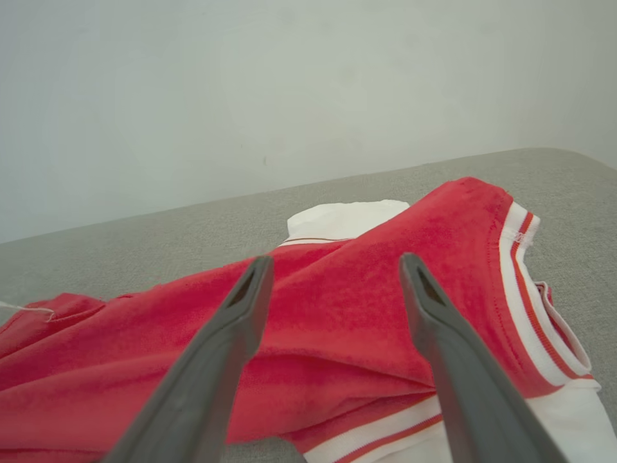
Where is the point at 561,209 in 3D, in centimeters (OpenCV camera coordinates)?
(24.1, -2.2, 27.4)

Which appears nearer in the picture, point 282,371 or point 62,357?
point 282,371

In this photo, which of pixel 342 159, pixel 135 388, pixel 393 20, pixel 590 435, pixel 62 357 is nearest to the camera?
pixel 590 435

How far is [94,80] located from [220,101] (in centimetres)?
21.4

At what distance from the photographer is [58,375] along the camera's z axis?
0.233 m

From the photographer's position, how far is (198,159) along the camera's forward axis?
0.644 metres

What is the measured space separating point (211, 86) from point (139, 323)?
0.460 metres

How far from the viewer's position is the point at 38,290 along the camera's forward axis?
13.74 inches

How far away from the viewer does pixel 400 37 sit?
20.45 inches

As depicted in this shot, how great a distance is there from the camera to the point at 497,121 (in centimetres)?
56.0

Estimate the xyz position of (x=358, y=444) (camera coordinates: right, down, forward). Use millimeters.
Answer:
(25, 108, 149)

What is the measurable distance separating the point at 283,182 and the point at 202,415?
1.972 feet

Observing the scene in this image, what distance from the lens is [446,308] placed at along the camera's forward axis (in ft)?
0.267

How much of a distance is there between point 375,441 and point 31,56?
2.530ft

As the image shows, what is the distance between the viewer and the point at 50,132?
0.642m

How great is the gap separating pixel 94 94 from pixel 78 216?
0.858ft

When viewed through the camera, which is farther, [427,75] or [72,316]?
[427,75]

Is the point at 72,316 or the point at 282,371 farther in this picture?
the point at 72,316

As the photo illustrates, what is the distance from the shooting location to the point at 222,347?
7.8 centimetres

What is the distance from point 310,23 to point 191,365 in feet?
1.898

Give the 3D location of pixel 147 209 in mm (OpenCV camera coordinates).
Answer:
(-330, -44, 702)

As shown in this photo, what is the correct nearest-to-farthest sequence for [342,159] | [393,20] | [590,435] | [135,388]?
1. [590,435]
2. [135,388]
3. [393,20]
4. [342,159]

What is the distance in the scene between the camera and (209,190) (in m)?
0.670
